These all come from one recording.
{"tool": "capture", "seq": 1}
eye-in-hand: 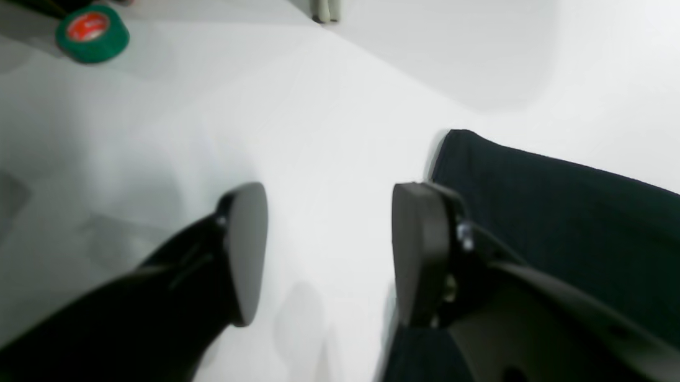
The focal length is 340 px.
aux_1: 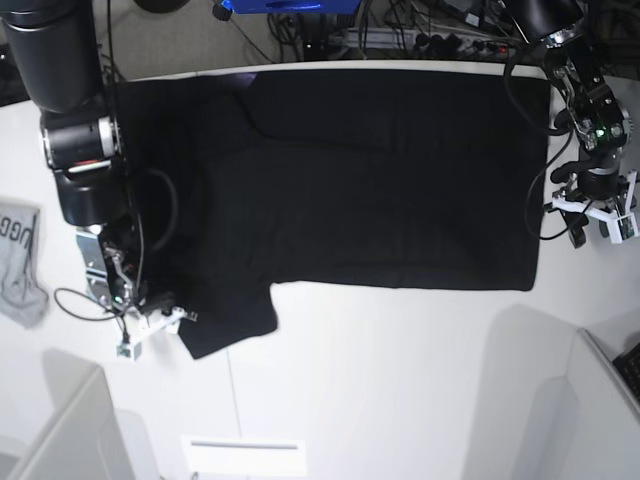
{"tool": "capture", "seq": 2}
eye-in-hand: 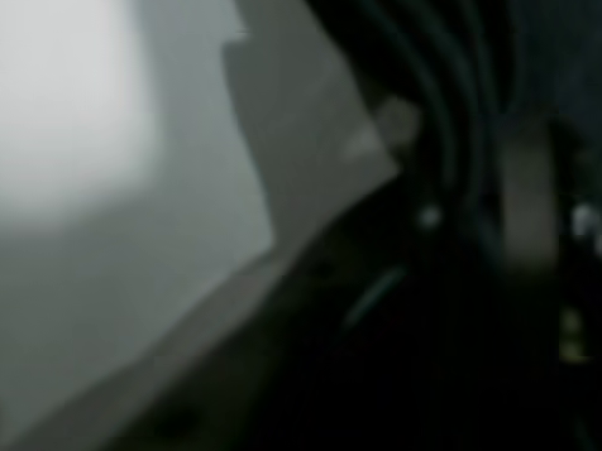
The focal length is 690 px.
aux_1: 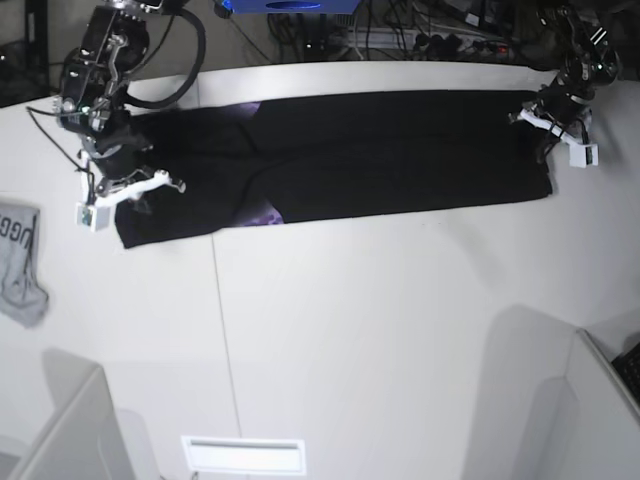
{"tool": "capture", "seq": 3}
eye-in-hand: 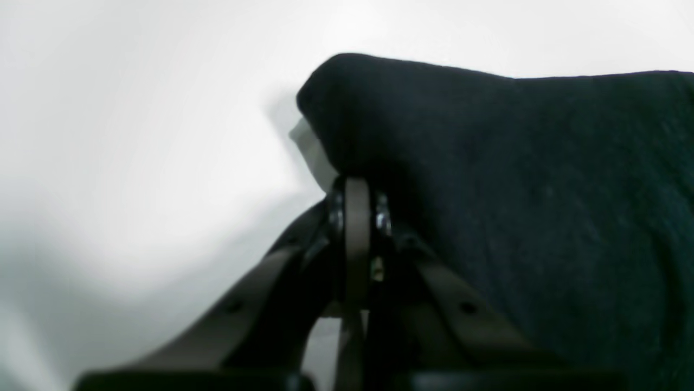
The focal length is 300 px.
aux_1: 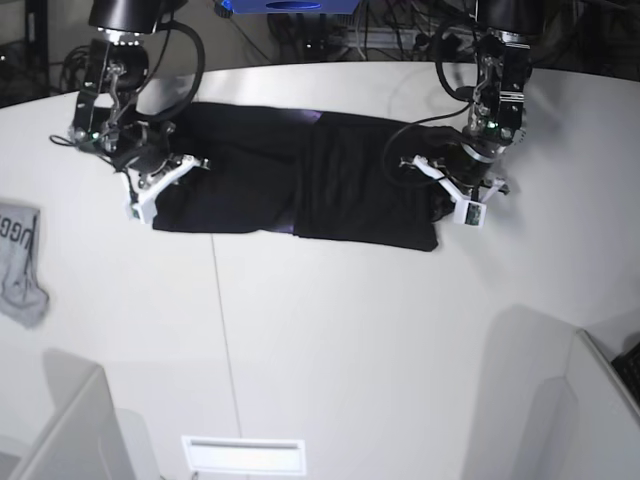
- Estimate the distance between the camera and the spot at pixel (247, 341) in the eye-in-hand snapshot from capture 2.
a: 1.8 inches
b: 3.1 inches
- b: 3.1 inches
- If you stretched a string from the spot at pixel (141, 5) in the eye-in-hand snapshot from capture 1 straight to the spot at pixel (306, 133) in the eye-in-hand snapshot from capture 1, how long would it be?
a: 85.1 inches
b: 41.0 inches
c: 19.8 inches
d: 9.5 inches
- d: 9.5 inches
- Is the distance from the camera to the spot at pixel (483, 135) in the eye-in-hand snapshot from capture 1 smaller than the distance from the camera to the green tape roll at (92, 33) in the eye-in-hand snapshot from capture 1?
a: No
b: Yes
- b: Yes
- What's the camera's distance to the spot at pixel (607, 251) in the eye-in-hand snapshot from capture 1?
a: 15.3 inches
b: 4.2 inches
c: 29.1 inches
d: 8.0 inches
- d: 8.0 inches
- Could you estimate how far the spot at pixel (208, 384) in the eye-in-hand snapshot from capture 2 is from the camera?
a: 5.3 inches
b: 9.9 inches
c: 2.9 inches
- c: 2.9 inches
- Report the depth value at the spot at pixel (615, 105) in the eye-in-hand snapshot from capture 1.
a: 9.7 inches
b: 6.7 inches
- a: 9.7 inches
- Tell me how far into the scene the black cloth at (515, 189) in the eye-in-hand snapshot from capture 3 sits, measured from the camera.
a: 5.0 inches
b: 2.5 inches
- a: 5.0 inches
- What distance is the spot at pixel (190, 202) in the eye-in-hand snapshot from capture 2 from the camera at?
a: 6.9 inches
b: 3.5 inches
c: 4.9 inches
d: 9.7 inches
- c: 4.9 inches
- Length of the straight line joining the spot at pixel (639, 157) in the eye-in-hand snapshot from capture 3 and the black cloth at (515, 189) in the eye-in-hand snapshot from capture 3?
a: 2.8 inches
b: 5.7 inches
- a: 2.8 inches
